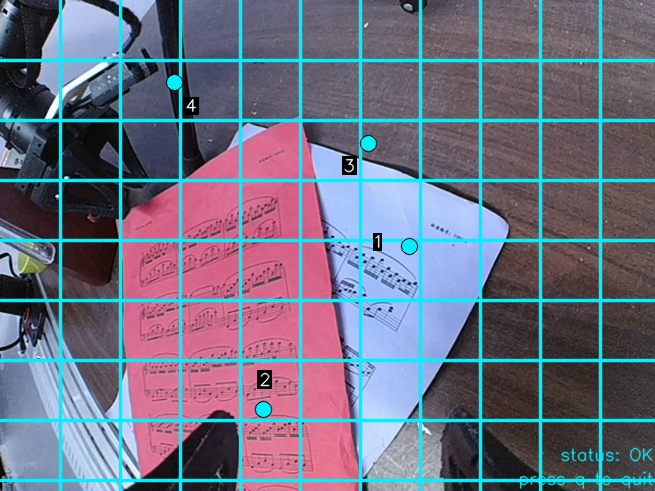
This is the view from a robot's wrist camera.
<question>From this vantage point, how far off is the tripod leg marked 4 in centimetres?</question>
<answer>18.7</answer>
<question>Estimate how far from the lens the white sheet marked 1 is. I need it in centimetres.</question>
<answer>16.8</answer>
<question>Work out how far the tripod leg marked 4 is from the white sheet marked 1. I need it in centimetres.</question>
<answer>17.3</answer>
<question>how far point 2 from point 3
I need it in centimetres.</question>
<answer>17.0</answer>
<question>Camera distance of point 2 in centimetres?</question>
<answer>18.6</answer>
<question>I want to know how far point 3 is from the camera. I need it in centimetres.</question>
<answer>20.2</answer>
